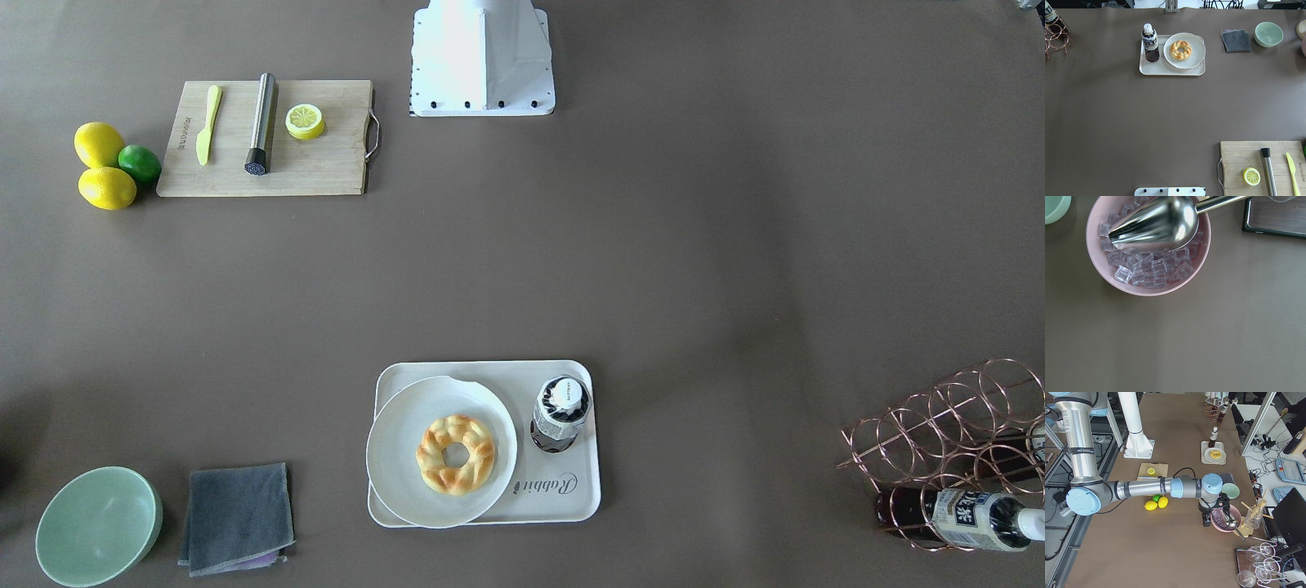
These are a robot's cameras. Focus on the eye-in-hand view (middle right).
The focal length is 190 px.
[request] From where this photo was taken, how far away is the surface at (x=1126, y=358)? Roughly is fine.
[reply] approximately 15 in
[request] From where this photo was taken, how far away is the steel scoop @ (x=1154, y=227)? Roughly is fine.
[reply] approximately 12 in
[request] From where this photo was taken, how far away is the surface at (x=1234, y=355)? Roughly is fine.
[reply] approximately 15 in
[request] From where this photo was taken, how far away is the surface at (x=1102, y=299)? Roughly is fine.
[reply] approximately 16 in
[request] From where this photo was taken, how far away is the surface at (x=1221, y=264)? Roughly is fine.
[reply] approximately 16 in
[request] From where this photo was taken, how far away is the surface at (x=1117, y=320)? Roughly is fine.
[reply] approximately 16 in
